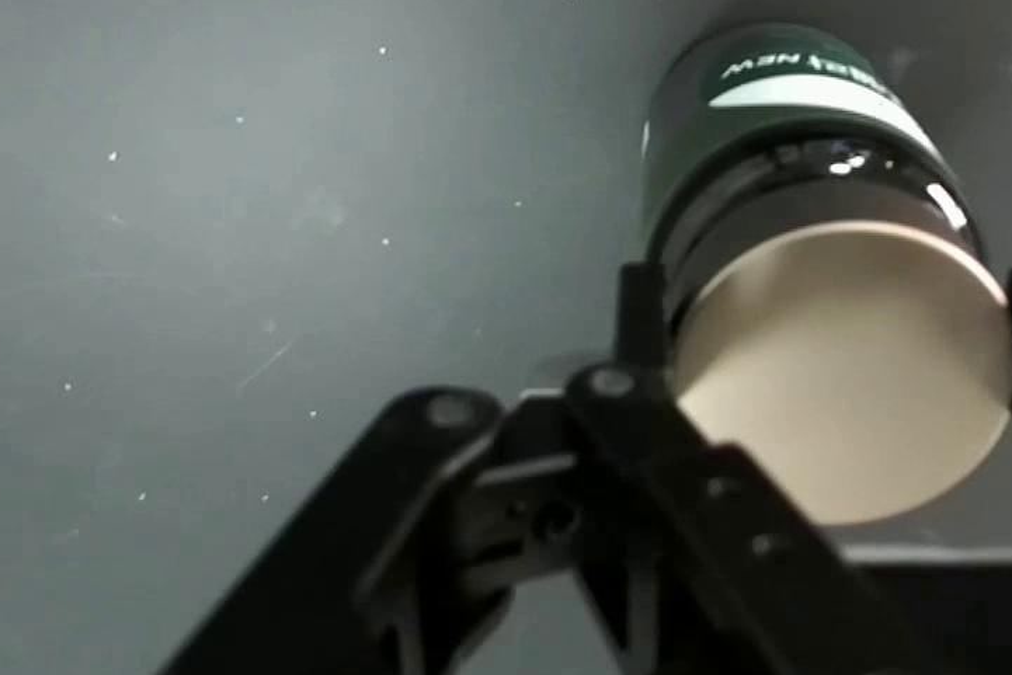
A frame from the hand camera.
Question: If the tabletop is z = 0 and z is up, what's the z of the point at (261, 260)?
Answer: about 0.0cm

